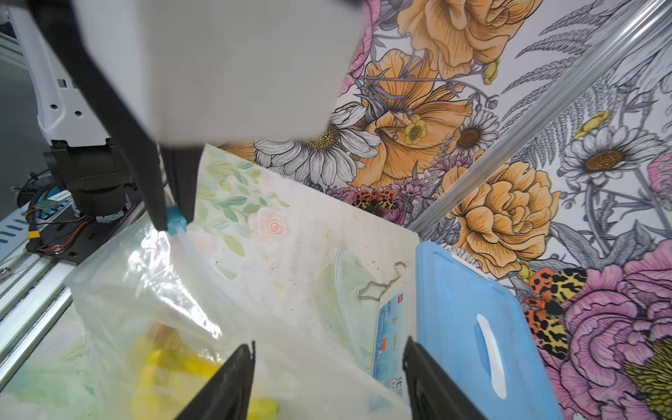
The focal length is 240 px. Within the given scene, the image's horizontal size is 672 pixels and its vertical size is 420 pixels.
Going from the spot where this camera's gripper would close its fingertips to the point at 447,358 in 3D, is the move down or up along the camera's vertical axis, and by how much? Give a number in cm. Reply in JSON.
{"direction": "down", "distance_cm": 12.0}

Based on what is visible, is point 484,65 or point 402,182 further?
point 402,182

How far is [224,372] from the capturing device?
0.248 ft

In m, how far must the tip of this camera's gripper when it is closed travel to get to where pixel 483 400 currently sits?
0.323

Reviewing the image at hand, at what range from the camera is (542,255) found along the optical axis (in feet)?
1.577

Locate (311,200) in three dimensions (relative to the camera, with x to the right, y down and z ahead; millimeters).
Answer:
(-50, -50, 650)

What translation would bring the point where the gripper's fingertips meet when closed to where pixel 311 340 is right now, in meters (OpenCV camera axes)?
(-0.034, 0.151, 0.329)

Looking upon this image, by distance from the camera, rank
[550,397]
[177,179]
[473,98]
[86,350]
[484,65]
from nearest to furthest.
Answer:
[177,179], [86,350], [550,397], [484,65], [473,98]

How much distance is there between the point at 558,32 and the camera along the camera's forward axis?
454 millimetres

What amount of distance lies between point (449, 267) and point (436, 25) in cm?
43.3

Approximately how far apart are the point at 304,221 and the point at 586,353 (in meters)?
0.562

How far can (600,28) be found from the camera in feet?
1.468

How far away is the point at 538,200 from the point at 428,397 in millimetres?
626

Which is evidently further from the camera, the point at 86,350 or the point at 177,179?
the point at 86,350

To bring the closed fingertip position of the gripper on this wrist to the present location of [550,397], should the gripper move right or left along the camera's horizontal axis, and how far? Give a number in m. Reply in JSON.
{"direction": "right", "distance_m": 0.325}

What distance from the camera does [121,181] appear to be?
341 millimetres

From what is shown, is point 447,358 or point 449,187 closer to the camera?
point 447,358

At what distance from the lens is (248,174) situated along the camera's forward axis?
60.0 cm

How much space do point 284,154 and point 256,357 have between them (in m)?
0.467

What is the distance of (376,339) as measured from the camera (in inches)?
18.15

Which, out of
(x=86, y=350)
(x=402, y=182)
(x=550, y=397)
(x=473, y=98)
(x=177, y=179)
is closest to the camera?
(x=177, y=179)

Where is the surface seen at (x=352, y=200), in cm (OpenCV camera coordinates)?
(7.4, -5.6, 75.3)

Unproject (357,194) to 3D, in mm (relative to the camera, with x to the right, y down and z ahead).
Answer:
(85, -73, 735)

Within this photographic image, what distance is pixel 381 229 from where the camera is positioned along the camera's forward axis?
713 millimetres

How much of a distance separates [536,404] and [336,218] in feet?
1.598

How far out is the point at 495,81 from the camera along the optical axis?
0.515m

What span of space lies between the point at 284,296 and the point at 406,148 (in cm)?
46.4
